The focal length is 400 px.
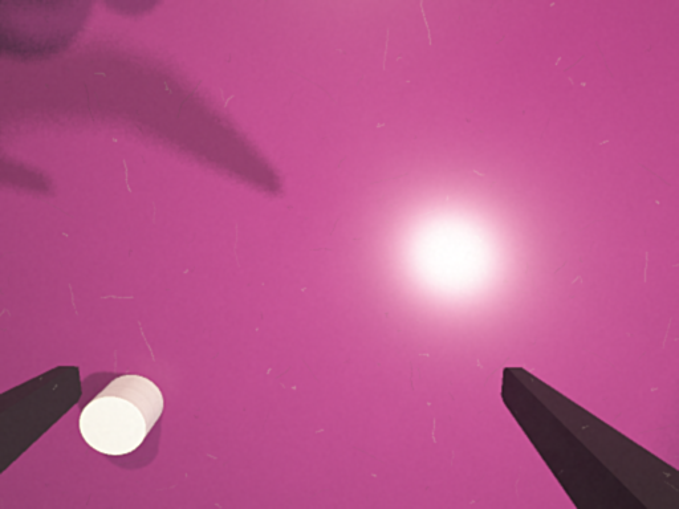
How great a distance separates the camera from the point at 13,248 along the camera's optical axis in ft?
0.776

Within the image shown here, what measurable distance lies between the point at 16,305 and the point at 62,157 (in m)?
0.097

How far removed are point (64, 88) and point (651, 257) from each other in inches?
14.18

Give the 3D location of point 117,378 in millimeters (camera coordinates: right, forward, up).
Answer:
(-142, 253, -79)

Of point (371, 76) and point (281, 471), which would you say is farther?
point (281, 471)

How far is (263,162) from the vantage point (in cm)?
23.0

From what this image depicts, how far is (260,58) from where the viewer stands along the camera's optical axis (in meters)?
0.219

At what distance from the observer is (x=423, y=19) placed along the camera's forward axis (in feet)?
0.712

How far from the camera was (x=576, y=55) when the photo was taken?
0.731ft

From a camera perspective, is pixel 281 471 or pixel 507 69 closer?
pixel 507 69

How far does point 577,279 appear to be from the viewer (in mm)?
249

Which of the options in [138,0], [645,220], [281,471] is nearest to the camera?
[138,0]

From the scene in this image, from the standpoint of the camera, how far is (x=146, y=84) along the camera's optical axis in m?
0.220

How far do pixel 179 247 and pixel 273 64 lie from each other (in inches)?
4.68

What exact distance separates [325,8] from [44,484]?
35.1 centimetres

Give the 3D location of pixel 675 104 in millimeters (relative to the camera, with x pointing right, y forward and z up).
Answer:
(194, 229, 87)

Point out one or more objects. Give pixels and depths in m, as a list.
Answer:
- cylinder [121,415]: 0.231 m

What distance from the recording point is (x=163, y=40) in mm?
216
